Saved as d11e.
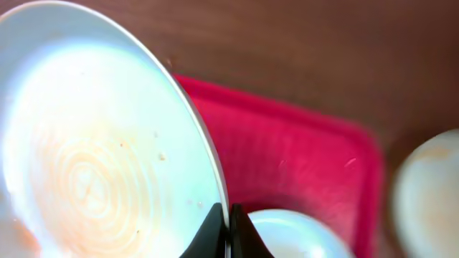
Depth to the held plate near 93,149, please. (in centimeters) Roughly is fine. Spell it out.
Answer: eleven centimetres
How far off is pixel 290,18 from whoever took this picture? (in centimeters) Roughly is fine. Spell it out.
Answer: thirty centimetres
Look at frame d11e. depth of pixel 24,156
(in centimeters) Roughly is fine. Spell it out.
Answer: thirteen centimetres
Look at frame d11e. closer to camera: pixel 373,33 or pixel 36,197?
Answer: pixel 36,197
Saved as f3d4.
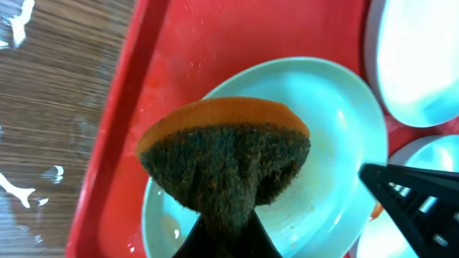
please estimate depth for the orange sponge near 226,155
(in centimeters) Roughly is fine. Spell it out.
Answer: six centimetres
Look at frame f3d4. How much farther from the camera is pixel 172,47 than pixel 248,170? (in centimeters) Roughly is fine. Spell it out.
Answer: six centimetres
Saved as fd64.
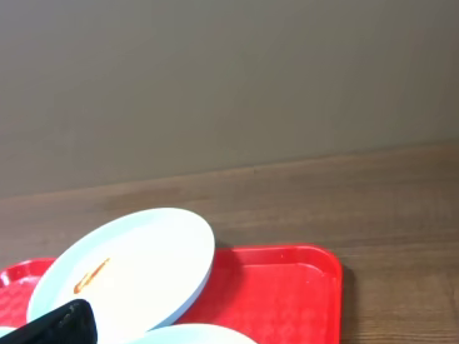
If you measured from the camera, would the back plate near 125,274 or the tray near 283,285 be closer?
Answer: the tray
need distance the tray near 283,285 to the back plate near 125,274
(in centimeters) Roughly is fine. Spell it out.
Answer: seventeen centimetres
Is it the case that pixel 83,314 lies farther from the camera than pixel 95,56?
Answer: no
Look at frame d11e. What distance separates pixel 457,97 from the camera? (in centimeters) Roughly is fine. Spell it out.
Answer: thirty-one centimetres
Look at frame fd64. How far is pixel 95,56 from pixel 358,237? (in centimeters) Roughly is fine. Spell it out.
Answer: forty-five centimetres
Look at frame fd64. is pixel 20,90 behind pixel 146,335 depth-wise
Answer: yes
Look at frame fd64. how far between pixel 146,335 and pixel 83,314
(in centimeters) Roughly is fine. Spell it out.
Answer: twenty-six centimetres
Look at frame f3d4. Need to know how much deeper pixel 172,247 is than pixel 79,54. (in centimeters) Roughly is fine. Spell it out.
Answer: four centimetres
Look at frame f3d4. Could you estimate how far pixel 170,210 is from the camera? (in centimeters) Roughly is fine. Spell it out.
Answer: fifteen centimetres
